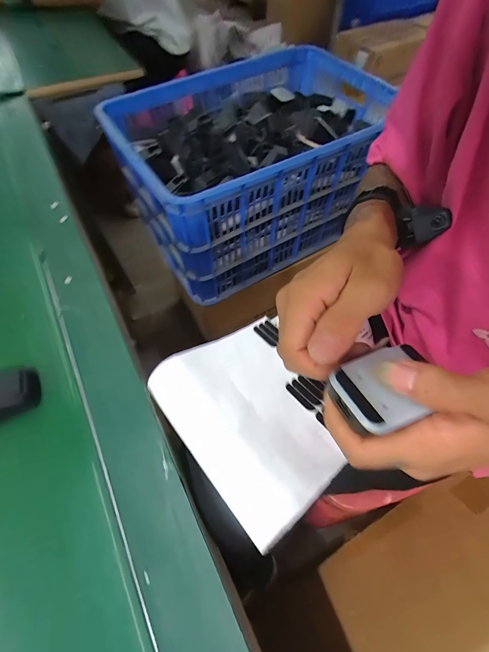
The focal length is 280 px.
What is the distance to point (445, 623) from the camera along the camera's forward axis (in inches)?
15.14

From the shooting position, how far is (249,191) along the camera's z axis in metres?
0.506

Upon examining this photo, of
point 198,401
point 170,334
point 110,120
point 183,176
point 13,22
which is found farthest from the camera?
point 13,22

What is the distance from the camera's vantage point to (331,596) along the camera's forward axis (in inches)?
17.21

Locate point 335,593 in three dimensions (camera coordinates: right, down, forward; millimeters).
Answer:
(140, 411, 439)

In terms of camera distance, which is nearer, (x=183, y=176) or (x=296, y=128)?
(x=183, y=176)

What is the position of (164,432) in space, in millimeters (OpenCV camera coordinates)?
(-73, 96, 258)

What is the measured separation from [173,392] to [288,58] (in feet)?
3.158

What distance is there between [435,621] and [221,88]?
1.050m

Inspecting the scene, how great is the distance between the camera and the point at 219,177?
1.765 ft

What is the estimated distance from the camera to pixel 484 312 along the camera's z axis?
282mm

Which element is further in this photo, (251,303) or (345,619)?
(251,303)

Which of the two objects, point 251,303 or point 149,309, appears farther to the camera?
point 149,309

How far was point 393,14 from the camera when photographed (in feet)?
6.076

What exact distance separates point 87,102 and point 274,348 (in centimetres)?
76.0

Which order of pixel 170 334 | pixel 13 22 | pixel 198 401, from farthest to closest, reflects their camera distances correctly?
pixel 13 22 → pixel 170 334 → pixel 198 401

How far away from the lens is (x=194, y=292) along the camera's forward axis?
2.251ft

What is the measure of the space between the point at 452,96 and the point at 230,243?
0.420 metres

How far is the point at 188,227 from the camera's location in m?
0.499

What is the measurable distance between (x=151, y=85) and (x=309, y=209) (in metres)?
0.453

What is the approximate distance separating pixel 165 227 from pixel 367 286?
1.851 ft

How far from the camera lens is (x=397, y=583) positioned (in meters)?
0.428

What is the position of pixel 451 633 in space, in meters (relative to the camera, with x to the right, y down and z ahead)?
(0.273, 0.406, 0.377)
